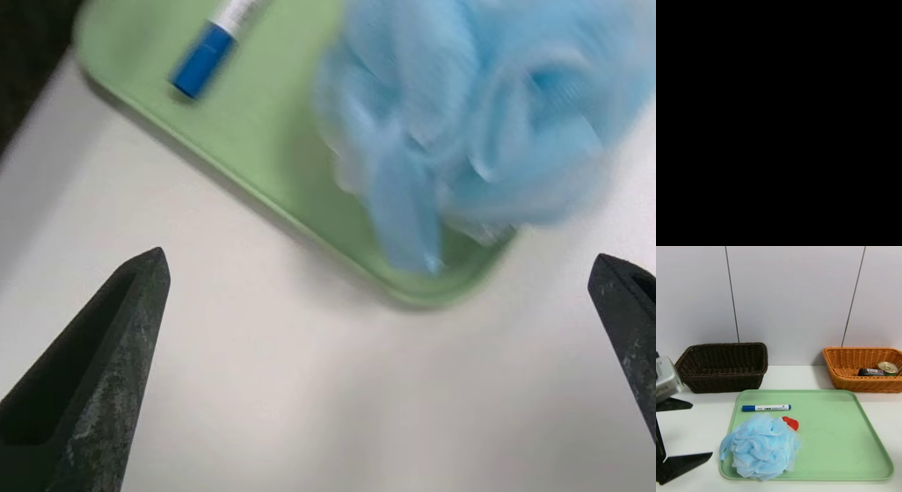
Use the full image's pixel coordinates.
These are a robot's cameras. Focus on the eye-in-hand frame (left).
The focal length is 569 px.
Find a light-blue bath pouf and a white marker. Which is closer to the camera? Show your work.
Light-blue bath pouf: at (490, 101), depth ≈ 17.1 cm
White marker: at (225, 30), depth ≈ 29.1 cm
Depths: 17.1 < 29.1
Closer to the camera: light-blue bath pouf
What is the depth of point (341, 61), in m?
0.214
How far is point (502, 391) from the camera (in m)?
0.259
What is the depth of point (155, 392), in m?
0.292
